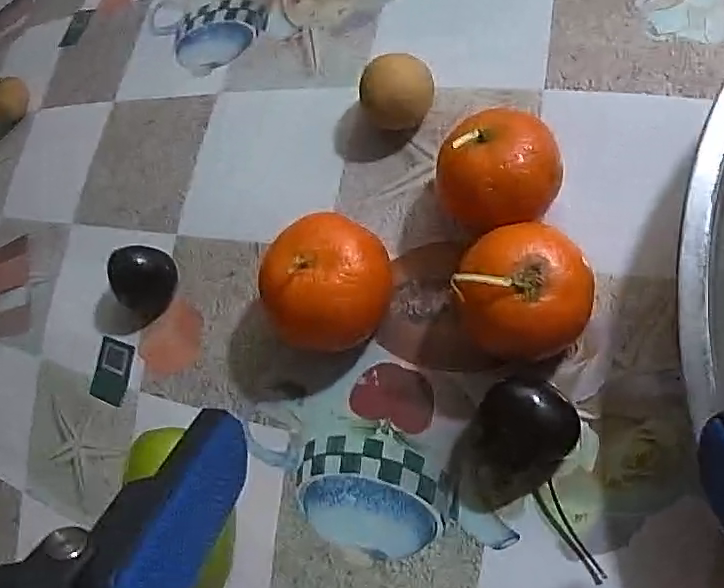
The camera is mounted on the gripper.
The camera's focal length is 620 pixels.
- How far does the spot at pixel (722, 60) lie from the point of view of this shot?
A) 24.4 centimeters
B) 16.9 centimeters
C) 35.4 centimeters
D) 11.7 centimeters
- B
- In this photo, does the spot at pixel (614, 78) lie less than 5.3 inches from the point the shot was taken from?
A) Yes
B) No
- B
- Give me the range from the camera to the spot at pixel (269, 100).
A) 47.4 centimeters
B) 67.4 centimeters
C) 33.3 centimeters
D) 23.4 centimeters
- D
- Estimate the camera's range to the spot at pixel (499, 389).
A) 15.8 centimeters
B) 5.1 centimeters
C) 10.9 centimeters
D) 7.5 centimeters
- A
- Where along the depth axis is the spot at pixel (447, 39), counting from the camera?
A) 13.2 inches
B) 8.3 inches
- B
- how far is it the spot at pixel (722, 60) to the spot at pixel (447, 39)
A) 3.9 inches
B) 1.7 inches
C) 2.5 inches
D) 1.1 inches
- A
